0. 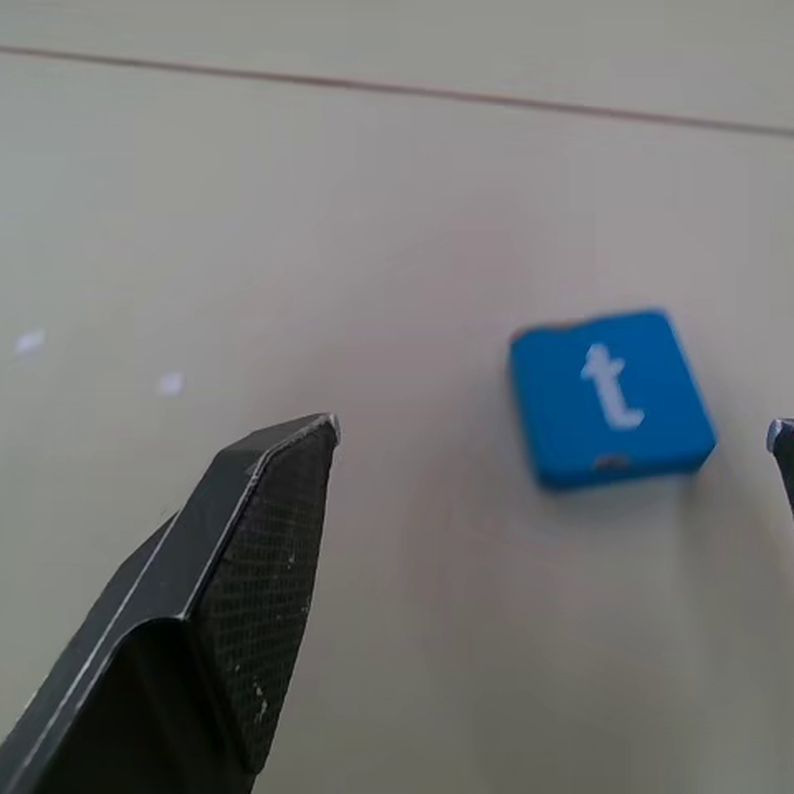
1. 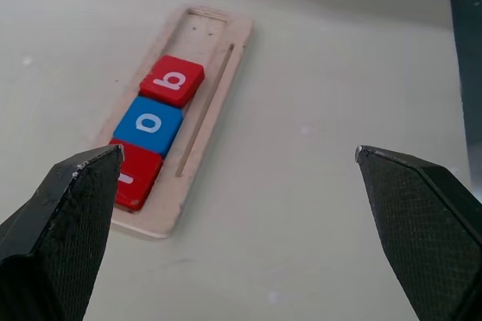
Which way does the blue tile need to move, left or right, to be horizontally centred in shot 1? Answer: right
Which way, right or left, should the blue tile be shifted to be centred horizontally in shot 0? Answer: left
